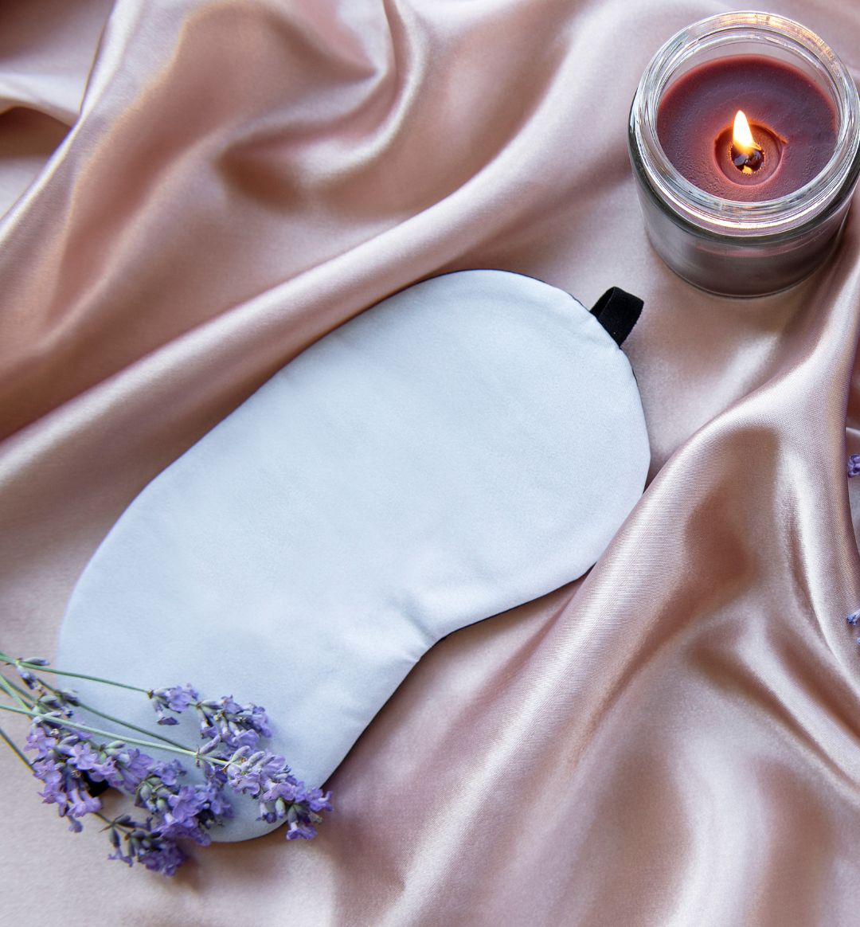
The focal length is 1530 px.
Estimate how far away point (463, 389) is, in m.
0.464
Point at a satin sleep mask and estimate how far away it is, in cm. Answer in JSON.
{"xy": [368, 512], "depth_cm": 46.0}
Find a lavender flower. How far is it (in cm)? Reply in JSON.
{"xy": [277, 792], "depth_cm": 42.8}
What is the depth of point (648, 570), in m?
0.445
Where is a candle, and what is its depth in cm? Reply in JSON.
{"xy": [764, 118], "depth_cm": 43.4}
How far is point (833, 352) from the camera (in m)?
0.449
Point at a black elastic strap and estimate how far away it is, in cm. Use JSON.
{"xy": [617, 312], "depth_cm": 46.3}
